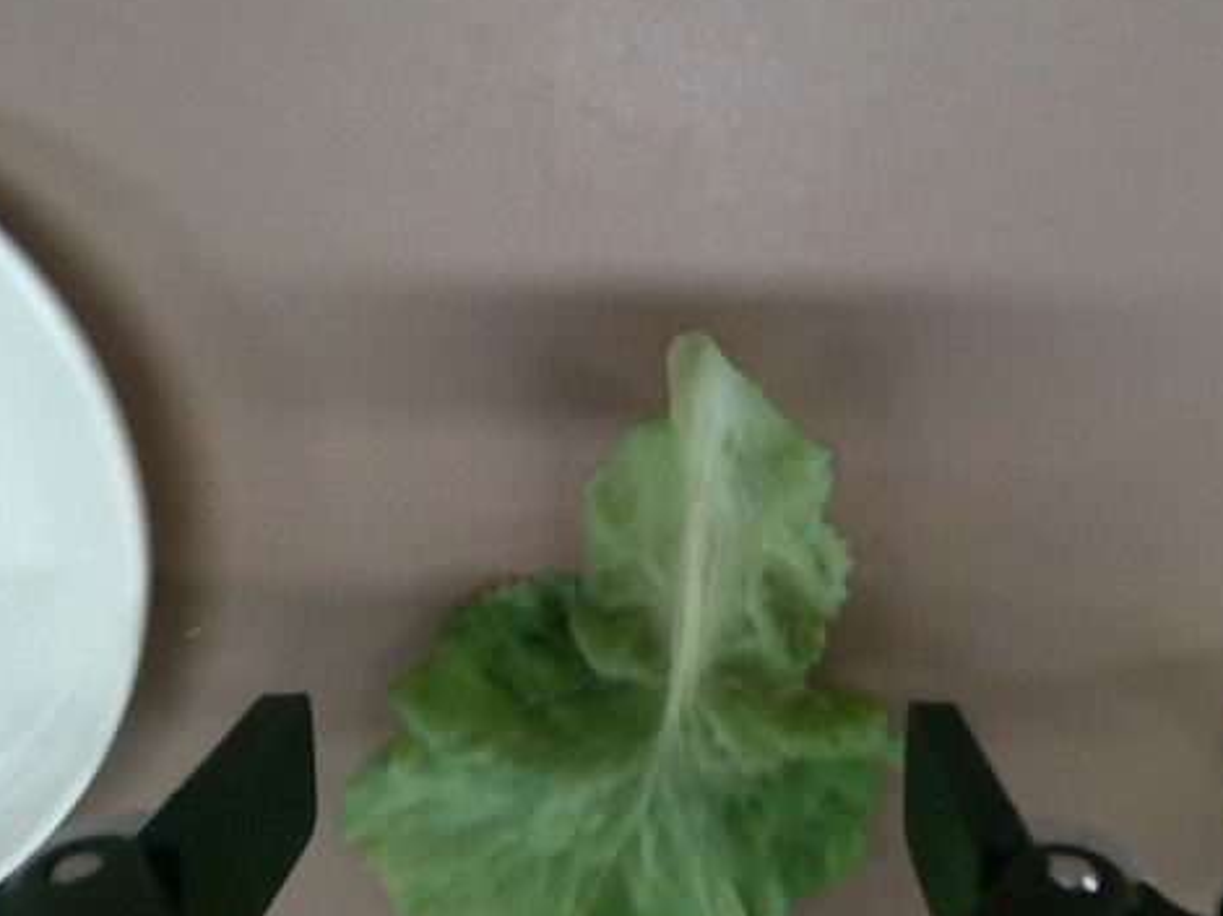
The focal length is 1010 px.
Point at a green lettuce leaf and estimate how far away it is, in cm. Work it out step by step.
Position in the image: (618, 779)
Edge pixels: (500, 588), (846, 872)
Size in pixels = √((846 − 500)² + (872 − 588)²) = 448 px
Real size ≈ 10.9 cm
Depth = focal length × real size ÷ size in pixels = 1010 × 10.9 ÷ 448 = 24.6 cm
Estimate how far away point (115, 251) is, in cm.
22.3
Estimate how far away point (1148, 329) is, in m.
0.22
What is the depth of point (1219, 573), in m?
0.23
